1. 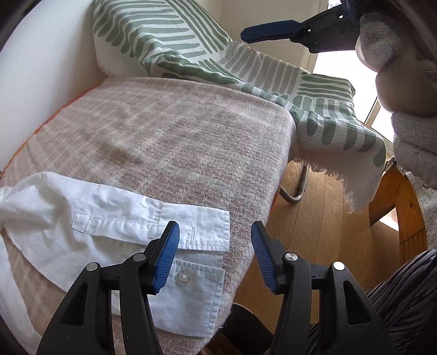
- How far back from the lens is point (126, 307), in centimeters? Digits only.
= 4.2
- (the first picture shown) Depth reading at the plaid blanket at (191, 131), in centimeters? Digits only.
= 21.9
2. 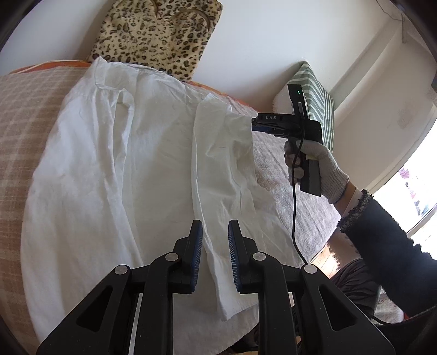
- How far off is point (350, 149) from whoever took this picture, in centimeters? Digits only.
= 112.4
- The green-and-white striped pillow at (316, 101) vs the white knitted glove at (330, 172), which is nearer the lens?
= white knitted glove
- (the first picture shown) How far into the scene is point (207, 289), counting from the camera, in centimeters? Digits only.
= 10.8
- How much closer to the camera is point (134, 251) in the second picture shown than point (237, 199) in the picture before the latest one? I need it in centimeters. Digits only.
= 3.3
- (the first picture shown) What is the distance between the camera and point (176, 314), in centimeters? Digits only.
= 9.3
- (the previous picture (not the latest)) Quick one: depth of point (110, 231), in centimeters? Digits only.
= 12.7
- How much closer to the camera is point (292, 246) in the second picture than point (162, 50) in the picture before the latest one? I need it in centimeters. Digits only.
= 10.3
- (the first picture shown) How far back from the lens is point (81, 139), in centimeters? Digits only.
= 21.2
